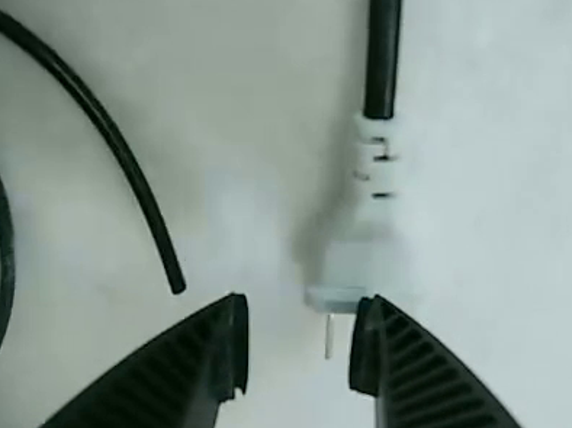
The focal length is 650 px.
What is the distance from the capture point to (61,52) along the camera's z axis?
0.388 feet

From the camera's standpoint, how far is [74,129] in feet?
0.414

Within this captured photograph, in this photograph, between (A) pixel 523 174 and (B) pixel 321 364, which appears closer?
(A) pixel 523 174

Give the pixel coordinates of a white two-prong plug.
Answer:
[352,261]

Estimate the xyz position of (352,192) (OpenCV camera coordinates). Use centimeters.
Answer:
(1.3, -0.4, 12.7)

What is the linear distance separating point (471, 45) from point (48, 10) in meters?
0.072

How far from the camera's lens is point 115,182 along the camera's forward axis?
0.131 m

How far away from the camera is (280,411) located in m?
0.160

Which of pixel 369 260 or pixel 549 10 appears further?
pixel 369 260

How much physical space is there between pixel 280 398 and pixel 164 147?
0.228ft

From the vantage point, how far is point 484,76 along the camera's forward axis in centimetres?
11.4

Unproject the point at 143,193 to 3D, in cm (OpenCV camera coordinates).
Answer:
(-2.8, -0.4, 12.8)

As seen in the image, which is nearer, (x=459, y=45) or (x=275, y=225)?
(x=459, y=45)

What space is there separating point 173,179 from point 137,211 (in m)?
0.011

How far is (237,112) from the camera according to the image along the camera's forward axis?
121 millimetres

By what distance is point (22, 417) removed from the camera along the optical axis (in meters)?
0.171

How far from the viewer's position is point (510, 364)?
5.74 inches

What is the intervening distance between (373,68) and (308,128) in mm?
16
